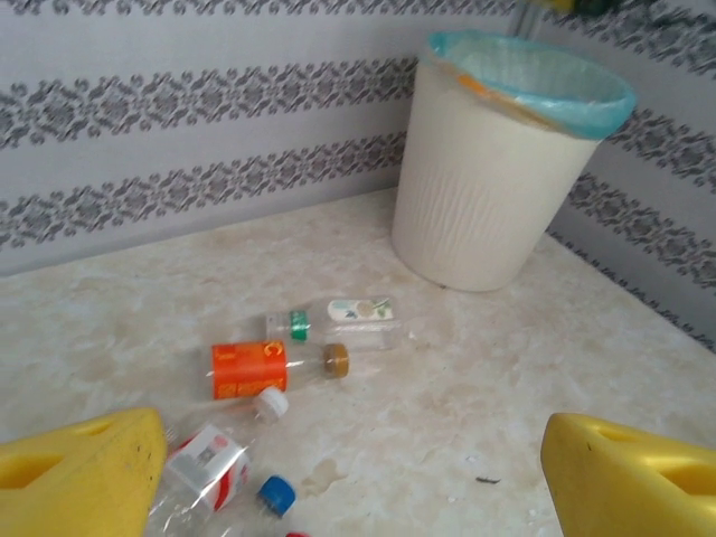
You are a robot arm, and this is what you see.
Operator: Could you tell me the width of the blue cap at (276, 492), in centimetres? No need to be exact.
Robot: 3
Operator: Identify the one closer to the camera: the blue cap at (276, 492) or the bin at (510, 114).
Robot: blue cap
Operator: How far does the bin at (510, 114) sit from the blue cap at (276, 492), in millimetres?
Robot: 437
